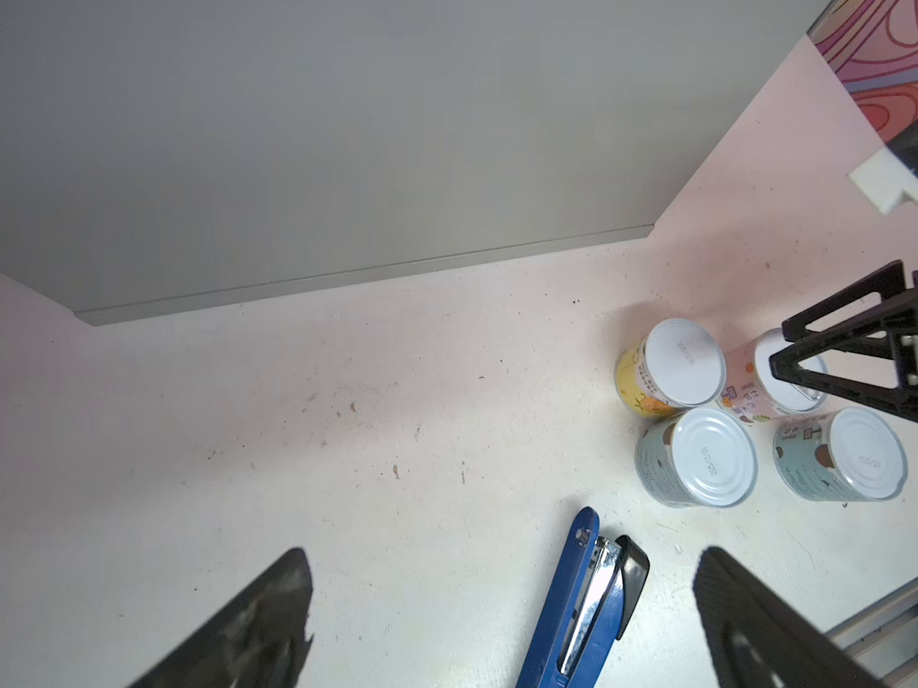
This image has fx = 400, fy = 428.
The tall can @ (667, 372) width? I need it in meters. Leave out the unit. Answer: 0.092
